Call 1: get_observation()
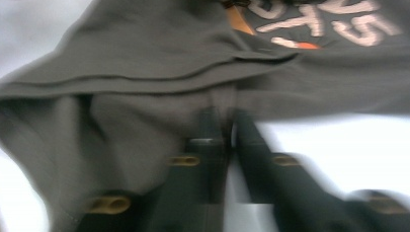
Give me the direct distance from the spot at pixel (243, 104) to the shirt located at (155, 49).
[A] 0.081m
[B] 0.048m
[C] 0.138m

A

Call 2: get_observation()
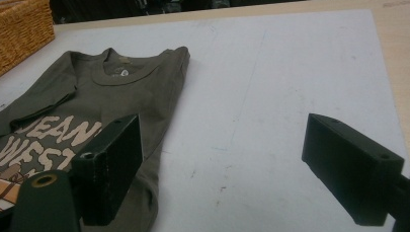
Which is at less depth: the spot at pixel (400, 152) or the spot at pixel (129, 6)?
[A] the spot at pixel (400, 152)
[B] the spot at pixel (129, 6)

A

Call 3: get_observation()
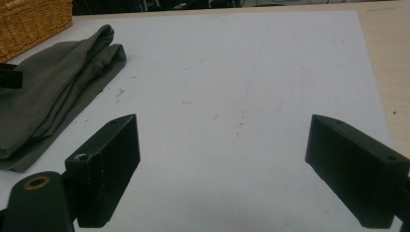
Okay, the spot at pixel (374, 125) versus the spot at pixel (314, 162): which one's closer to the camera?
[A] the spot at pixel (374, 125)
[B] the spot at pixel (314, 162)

B

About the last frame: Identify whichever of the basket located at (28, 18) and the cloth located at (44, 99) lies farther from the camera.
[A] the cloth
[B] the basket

B

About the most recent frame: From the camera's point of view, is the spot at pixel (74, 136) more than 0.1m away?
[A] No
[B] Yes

B

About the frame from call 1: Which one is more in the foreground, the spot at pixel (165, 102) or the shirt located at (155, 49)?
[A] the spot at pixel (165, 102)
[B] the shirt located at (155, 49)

A

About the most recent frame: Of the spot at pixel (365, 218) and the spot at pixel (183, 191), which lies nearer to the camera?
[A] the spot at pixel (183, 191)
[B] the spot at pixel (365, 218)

B

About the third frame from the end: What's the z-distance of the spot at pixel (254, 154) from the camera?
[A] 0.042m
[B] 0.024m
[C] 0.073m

C

